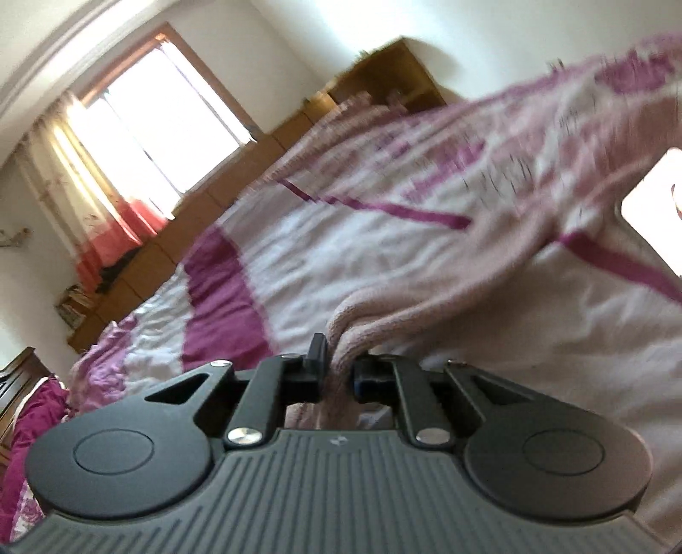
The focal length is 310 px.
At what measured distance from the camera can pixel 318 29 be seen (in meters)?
2.046

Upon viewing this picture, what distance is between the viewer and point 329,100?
6.493 feet

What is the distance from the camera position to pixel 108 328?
1.139 meters

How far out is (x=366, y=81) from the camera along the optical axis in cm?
183.6

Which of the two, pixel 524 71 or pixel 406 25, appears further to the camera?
pixel 406 25

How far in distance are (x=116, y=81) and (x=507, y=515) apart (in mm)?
3370

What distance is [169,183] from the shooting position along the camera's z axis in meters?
2.382

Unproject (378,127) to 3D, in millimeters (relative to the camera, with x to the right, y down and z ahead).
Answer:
(99, -365, 777)

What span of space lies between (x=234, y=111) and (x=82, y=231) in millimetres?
1634

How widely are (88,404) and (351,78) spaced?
7.205 feet

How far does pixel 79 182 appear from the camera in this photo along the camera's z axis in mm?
1852

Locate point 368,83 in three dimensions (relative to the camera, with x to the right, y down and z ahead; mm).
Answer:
(179, -1211, 1851)

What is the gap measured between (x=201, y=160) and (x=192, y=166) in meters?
0.100

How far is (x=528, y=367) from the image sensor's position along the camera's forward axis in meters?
0.133

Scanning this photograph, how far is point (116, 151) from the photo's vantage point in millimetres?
2064

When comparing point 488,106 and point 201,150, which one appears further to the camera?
point 201,150

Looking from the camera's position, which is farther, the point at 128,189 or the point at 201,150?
the point at 201,150

